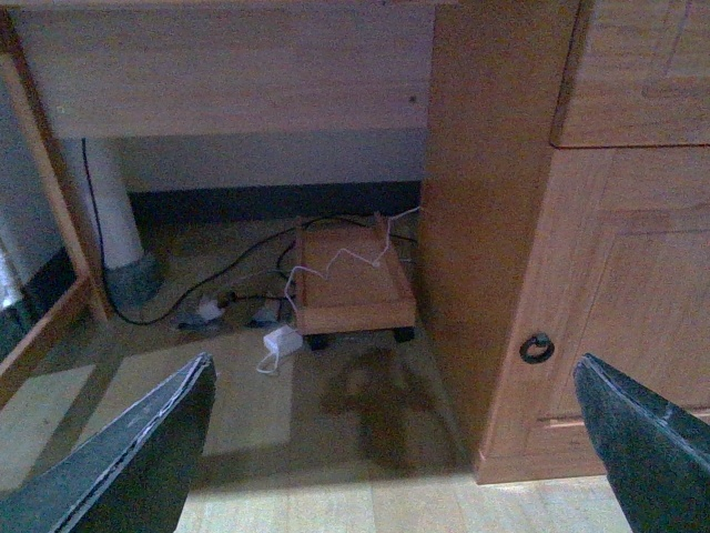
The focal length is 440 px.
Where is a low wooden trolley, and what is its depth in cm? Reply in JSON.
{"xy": [350, 284], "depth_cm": 103.6}
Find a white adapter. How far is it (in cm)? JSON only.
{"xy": [280, 339], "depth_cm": 91.7}
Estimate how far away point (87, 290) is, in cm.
97.4
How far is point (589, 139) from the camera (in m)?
0.391
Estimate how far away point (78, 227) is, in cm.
91.3
